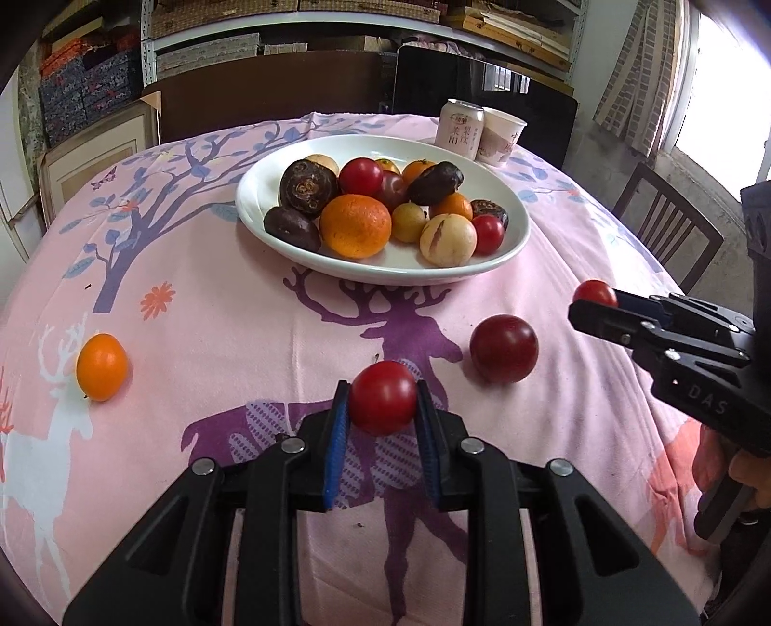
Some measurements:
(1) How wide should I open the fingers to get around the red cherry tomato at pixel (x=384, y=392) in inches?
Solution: 1.0
